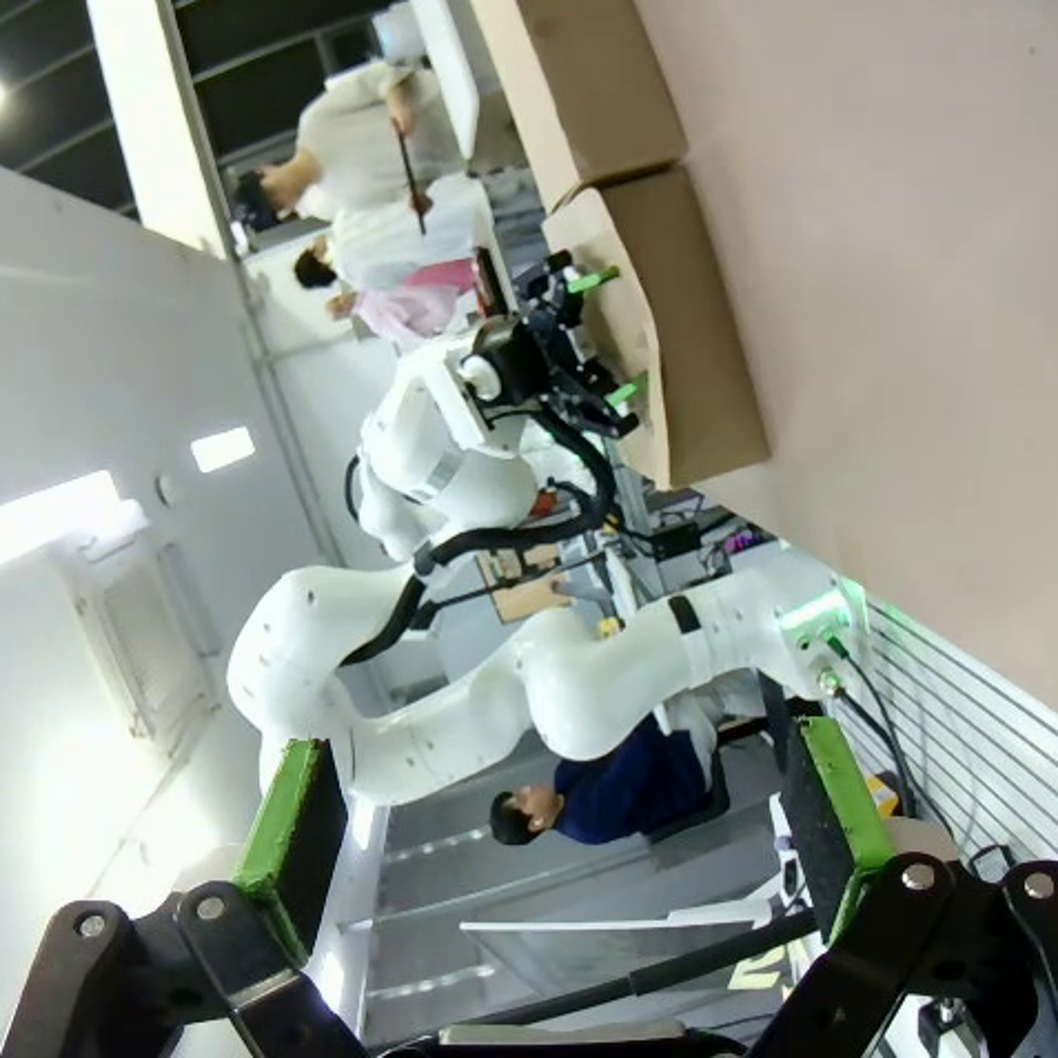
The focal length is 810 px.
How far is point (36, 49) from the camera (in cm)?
485.7
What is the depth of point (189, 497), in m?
3.923
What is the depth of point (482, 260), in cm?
229.1
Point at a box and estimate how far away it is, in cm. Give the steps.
Location: (662, 320)
Endpoints: (611, 186), (708, 477)
Size in the image = sqrt((708 - 611)^2 + (477 - 186)^2) = 307 px
True size: about 23.4 cm
Distance = focal length * true size / size in the image = 810 * 23.4 / 307 = 61.7 cm
